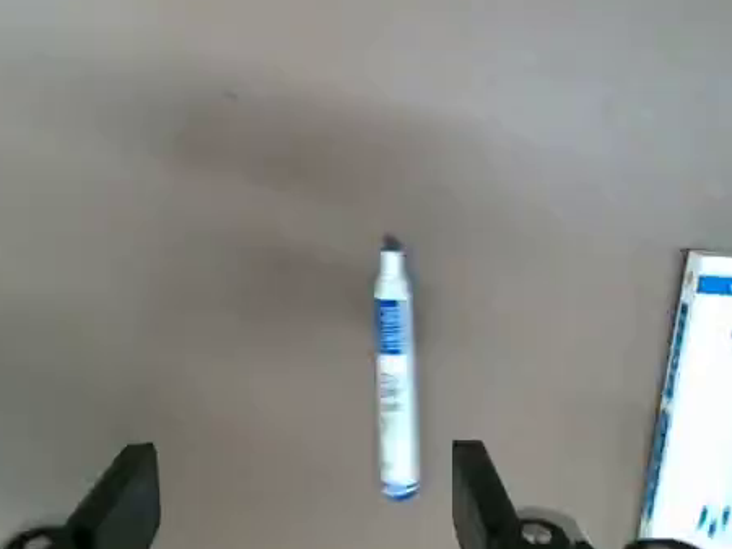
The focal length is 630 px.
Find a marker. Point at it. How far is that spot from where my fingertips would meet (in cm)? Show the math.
Where the fingertips would meet: at (309, 455), depth ≈ 15.6 cm
Marker: at (397, 390), depth ≈ 31.3 cm
Ahead = object depth - fingertip depth = 31.3 - 15.6 = 15.7 cm
Right of the fingertips ≈ 3.5 cm
Down from the fingertips ≈ 2.3 cm
Straight-line distance = √(ahead² + right² + down²) = √(15.7² + 3.5² + 2.3²) = 16.2 cm
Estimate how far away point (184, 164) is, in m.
0.321
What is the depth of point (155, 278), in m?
0.334
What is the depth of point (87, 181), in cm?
33.1
